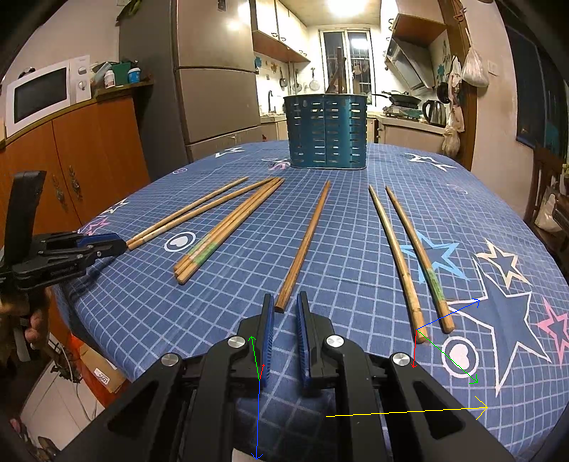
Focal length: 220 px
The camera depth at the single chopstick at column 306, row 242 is 18.4 cm.
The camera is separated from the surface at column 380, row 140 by 159.1 cm.
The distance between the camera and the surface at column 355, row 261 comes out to 16.2 cm.
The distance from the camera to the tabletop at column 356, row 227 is 20.2 cm.
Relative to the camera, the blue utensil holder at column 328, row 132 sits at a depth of 34.0 cm.
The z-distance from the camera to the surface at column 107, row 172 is 64.8 cm.
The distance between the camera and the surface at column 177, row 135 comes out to 77.3 cm.
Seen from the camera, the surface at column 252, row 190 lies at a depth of 31.4 cm.
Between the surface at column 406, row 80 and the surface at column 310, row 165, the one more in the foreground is the surface at column 310, row 165.
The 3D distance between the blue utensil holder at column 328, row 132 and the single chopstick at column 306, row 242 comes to 25.4 cm.
